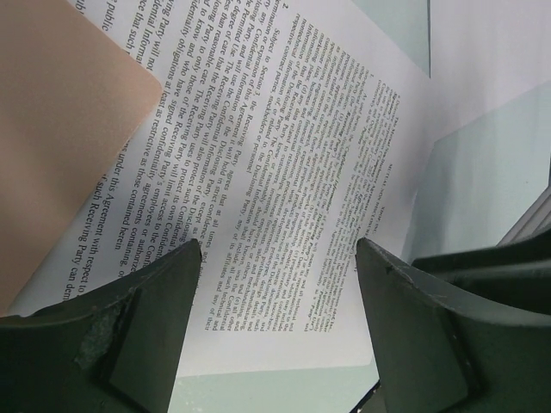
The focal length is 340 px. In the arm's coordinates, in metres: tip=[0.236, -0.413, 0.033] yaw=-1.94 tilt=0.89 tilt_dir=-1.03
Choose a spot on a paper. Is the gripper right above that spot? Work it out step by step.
Paper: at (281, 148)
Going straight down, the gripper lands at: (243, 231)
Gap right in the image ≈ 0.024 m
Gap up in the image ≈ 0.038 m
Image right, in the arm's axes = (cos(yaw), sin(yaw)) = (cos(-1.94), sin(-1.94)) = (-0.361, -0.933)
Image up, in the arm's axes = (-sin(yaw), cos(yaw)) = (0.933, -0.361)
Move = gap right × image right + gap up × image up = 0.024 × (-0.361, -0.933) + 0.038 × (0.933, -0.361) = (0.027, -0.036) m
Goal = tip + move = (0.236, -0.413) + (0.027, -0.036) = (0.263, -0.449) m
Length of the move = √(0.027² + (-0.036)²) = 0.045 m
Lined up (within 0.02 m)? 0.045 ≥ 0.02, so no
